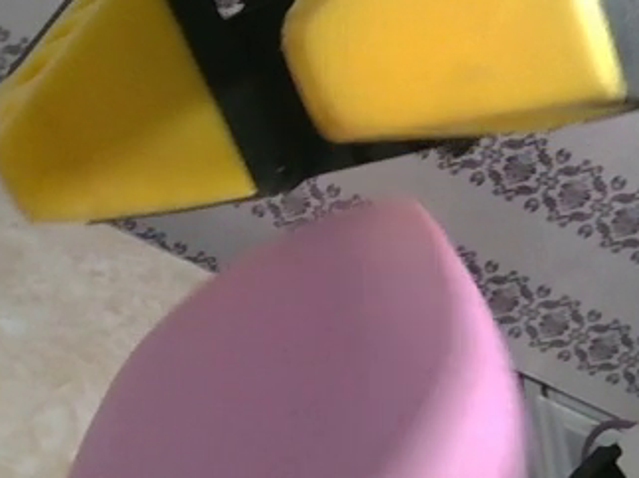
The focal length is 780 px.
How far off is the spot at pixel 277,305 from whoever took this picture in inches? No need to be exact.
3
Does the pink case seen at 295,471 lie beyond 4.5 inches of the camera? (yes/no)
no
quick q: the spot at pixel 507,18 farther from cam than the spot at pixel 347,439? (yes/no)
yes
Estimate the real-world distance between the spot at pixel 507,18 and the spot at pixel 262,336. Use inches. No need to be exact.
2
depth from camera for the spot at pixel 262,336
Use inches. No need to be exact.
3
